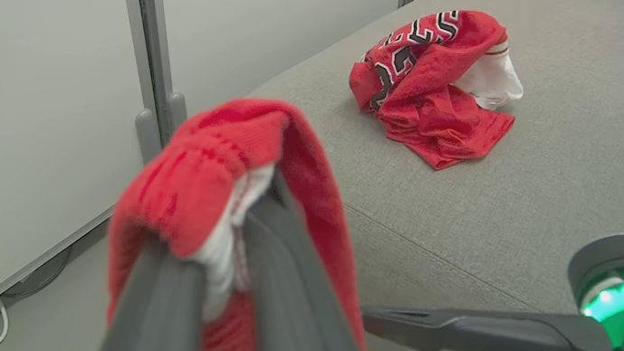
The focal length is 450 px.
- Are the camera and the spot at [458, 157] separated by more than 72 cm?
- No.
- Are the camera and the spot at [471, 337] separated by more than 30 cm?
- No.
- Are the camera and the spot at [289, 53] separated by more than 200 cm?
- No.
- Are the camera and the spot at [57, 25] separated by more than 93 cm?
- No.
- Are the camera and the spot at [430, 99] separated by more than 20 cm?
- Yes.
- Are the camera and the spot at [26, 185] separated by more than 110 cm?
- No.
